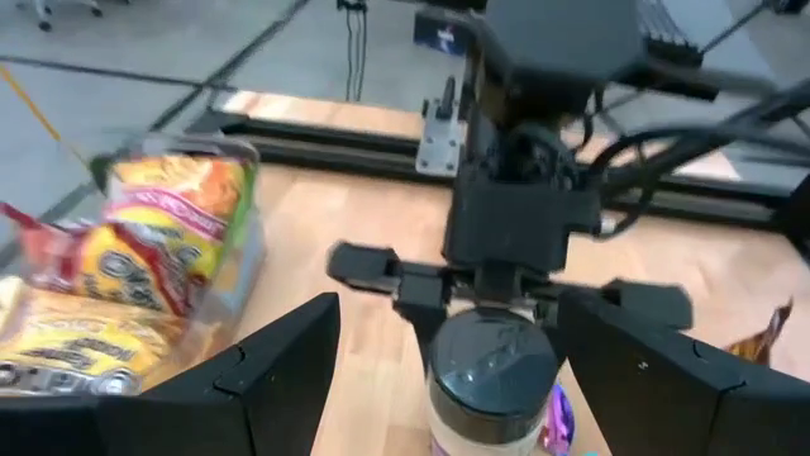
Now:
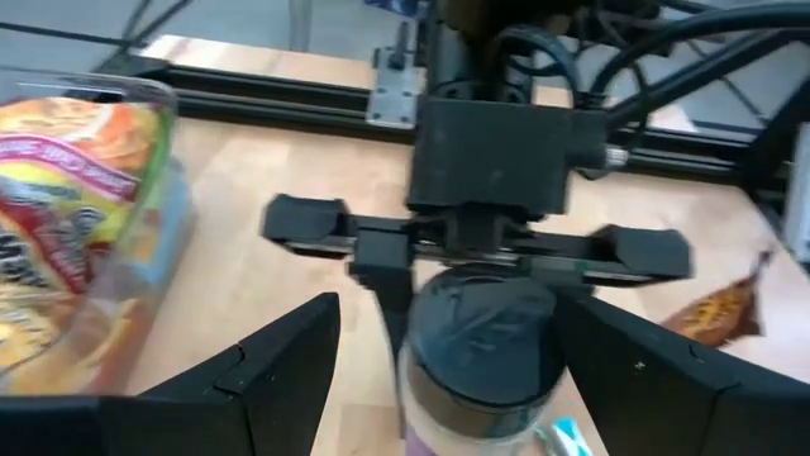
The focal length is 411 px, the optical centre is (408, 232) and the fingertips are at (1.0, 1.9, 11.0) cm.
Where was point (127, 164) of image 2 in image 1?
[219, 210]
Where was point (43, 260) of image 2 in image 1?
[159, 289]
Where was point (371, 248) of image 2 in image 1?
[412, 290]
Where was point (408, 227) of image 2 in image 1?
[443, 273]
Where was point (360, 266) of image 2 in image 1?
[402, 304]
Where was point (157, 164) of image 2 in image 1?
[242, 210]
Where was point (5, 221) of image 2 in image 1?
[136, 257]
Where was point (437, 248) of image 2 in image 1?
[468, 291]
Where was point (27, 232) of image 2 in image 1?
[149, 267]
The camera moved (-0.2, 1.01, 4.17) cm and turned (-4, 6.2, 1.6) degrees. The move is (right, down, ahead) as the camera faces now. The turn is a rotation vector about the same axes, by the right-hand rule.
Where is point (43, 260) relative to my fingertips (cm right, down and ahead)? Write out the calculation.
Same point in image 1: (159, 289)
Lens distortion: small
Corrected for the turn = (159, 289) rotated by (4, -6.2, -1.6) degrees = (98, 271)
Shift in x = 98 - 43 = 55 px
Pixels from centre = 98 - 408 = -310 px
Depth = (focal length · move right - pixels from centre · move ahead) / shift = (411 · (-0.2) - (-310) · 4.17) / 55 = (-82.2 - (-1292.7)) / 55 = 1210.5 / 55 = 22.0 cm
Right of the camera ≈ -19.8 cm
Down from the camera ≈ 1.5 cm
From the fingertips = (right, down, depth) - fingertips = (-19.8, 1.5, 22.0) - (1.0, 1.9, 11.0) = (-20.8, -0.4, 11.0) cm
Between the fingers? no
